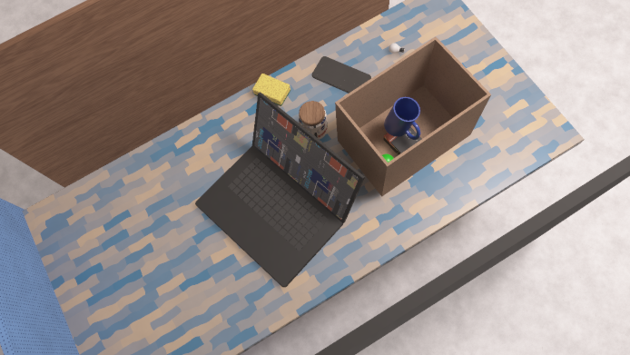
how far apart the jar near (313, 118) and the mug near (406, 113)
(in m) Just the number.
Answer:
0.25
What's the distance from my viewpoint to the jar near (313, 118)? (in m) Just the number.
Answer:
1.32
I'm trying to tell which is farther from the camera, the point at (366, 335) or the mug near (406, 113).
Answer:
mug near (406, 113)
Along the viewing direction, how far away is the laptop near (282, 194)? (in m) Just the number.
Answer:
1.35
